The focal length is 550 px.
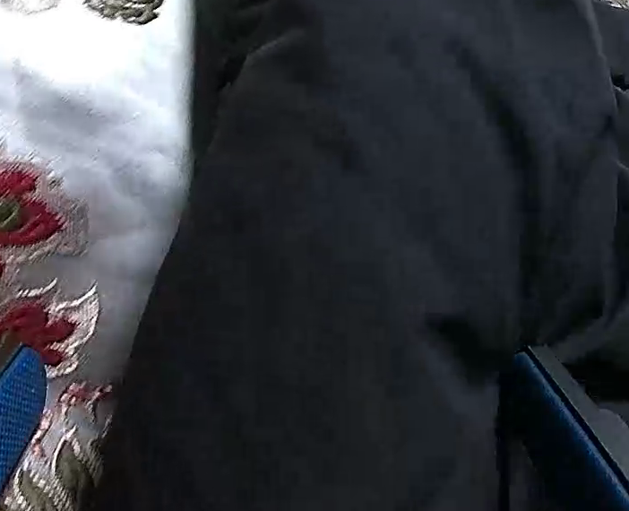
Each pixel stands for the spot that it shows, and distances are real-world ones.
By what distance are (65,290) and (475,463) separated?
87mm

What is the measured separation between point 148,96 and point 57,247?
0.135 feet

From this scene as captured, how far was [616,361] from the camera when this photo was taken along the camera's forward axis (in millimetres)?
115

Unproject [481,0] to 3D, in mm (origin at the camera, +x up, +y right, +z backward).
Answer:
(55, 38, -108)

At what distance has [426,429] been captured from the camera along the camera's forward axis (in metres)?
0.095

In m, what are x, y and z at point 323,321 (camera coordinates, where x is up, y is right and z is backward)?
(-0.011, 0.001, -0.091)

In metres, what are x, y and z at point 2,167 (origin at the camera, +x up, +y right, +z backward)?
(0.016, -0.062, -0.096)

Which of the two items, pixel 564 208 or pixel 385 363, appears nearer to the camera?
pixel 385 363

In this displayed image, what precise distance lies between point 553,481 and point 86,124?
4.73 inches

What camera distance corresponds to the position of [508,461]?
106 millimetres

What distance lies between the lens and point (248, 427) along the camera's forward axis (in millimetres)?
87

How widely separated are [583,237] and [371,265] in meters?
0.057

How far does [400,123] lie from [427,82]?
11mm

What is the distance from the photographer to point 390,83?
0.099 meters

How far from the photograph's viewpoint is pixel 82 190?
10.5 cm

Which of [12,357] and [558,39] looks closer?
[12,357]

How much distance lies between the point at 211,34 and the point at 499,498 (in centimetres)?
13.0

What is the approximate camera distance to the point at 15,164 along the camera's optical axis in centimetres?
9.8

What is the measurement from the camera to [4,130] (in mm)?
97

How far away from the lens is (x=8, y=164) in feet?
0.318
